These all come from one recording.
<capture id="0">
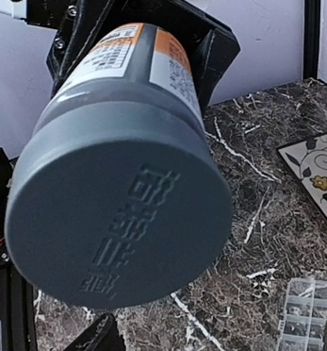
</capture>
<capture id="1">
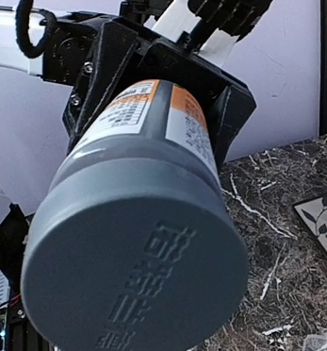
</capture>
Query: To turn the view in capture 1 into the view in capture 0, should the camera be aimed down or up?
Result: down
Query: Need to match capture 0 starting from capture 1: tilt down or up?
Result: down
